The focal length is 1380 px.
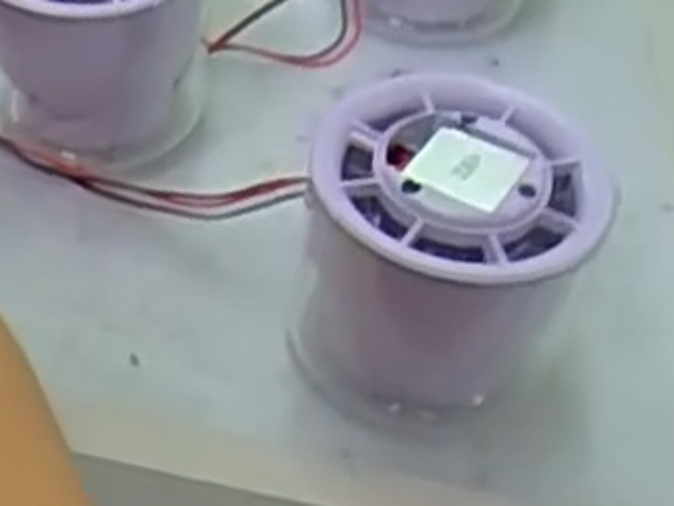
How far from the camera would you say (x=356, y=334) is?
0.306 m

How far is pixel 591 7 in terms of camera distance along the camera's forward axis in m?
0.413

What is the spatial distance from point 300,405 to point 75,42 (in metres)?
0.097

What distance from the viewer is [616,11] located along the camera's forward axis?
1.351ft

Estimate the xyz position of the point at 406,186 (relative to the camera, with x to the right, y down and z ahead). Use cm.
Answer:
(1.3, -1.3, 27.4)

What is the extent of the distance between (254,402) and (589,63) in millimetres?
147

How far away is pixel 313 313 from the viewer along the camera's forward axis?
31.1cm

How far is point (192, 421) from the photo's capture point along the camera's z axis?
0.293 metres

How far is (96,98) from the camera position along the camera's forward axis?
0.340m

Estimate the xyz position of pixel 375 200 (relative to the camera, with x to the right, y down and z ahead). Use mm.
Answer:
(7, -10, 276)

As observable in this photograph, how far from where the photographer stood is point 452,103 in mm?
292

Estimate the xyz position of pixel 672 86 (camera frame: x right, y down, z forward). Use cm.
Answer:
(8.8, -4.5, 39.0)

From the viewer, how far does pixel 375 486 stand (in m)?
0.286

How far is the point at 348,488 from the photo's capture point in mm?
284
